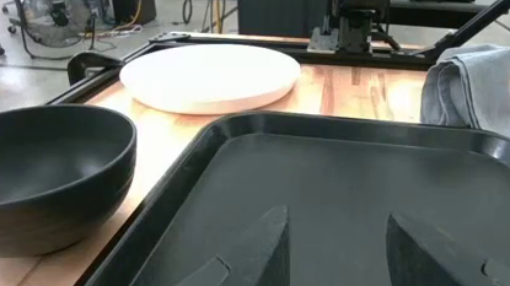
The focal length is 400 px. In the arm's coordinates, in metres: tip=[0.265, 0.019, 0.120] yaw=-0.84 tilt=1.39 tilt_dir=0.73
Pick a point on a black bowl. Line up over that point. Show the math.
Black bowl: pixel (20, 176)
Where the gripper would land: below the picture
Gap right in the picture: about -0.241 m
Gap up in the picture: about 0.184 m
Picture right, in the arm's axes = (cos(yaw), sin(yaw)) = (cos(-0.84), sin(-0.84)) = (0.667, -0.745)
Picture up, in the arm's axes = (-sin(yaw), cos(yaw)) = (0.745, 0.667)
Move = gap right * picture right + gap up * picture up = -0.241 * (0.667, -0.745) + 0.184 * (0.745, 0.667) = (-0.024, 0.302) m
Goal = tip + move = (0.265, 0.019) + (-0.024, 0.302) = (0.241, 0.321) m
Distance to move = sqrt((-0.024)^2 + 0.302^2) = 0.303 m
Lined up before the move (within 0.02 m)? 0.303 >= 0.02, so no
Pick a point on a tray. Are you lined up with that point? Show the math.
Tray: pixel (353, 171)
Where the gripper would land: below the picture
Gap right in the picture: about 0.043 m
Gap up in the picture: about 0.257 m
Picture right, in the arm's axes = (cos(yaw), sin(yaw)) = (cos(-0.84), sin(-0.84)) = (0.667, -0.745)
Picture up, in the arm's axes = (-sin(yaw), cos(yaw)) = (0.745, 0.667)
Move = gap right * picture right + gap up * picture up = 0.043 * (0.667, -0.745) + 0.257 * (0.745, 0.667) = (0.220, 0.139) m
Goal = tip + move = (0.265, 0.019) + (0.220, 0.139) = (0.485, 0.158) m
Distance to move = sqrt(0.220^2 + 0.139^2) = 0.260 m
Lined up (within 0.02 m)? 0.260 >= 0.02, so no
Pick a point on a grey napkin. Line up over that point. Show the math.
Grey napkin: pixel (467, 90)
Where the gripper would land: below the picture
Gap right in the picture: about 0.187 m
Gap up in the picture: about 0.366 m
Picture right, in the arm's axes = (cos(yaw), sin(yaw)) = (cos(-0.84), sin(-0.84)) = (0.667, -0.745)
Picture up, in the arm's axes = (-sin(yaw), cos(yaw)) = (0.745, 0.667)
Move = gap right * picture right + gap up * picture up = 0.187 * (0.667, -0.745) + 0.366 * (0.745, 0.667) = (0.397, 0.105) m
Goal = tip + move = (0.265, 0.019) + (0.397, 0.105) = (0.662, 0.124) m
Distance to move = sqrt(0.397^2 + 0.105^2) = 0.411 m
Lined up before the move (within 0.02 m)? 0.411 >= 0.02, so no
